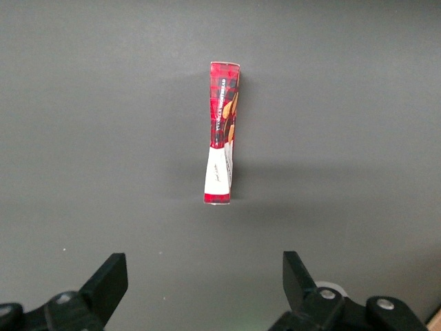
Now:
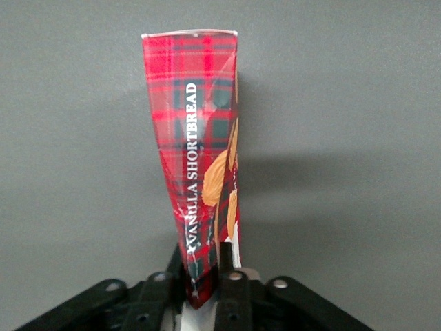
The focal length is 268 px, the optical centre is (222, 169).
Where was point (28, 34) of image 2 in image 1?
[147, 43]
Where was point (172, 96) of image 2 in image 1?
[217, 82]
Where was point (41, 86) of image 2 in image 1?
[149, 68]
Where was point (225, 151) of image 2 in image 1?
[233, 101]
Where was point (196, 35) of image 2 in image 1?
[227, 64]
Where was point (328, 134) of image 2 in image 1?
[279, 105]
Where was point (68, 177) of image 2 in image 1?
[155, 113]
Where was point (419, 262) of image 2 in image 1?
[316, 171]
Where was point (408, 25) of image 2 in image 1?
[318, 59]
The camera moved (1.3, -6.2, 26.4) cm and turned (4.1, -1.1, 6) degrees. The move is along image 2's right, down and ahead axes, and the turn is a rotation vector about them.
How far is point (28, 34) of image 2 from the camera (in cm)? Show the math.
Match in image 1: (147, 43)
Lens distortion: small
Corrected for the turn = (147, 43) rotated by (-4.1, 1.1, -6) degrees = (143, 74)
Disparity in x = 143 - 28 = 115 px
Pixels from centre = 143 - 222 = -79 px
Depth = (focal length · move right - pixels from centre · move ahead) / disparity = (268 · 1.3 - (-79) · 26.4) / 115 = (348.4 - (-2085.6)) / 115 = 2434 / 115 = 21.2 cm
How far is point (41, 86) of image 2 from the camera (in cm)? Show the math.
Match in image 1: (149, 68)
Lens distortion: small
Corrected for the turn = (149, 68) rotated by (-4.1, 1.1, -6) degrees = (147, 97)
Disparity in x = 147 - 41 = 106 px
Pixels from centre = 147 - 222 = -75 px
Depth = (focal length · move right - pixels from centre · move ahead) / disparity = (268 · 1.3 - (-75) · 26.4) / 106 = (348.4 - (-1980)) / 106 = 2328.4 / 106 = 22.0 cm
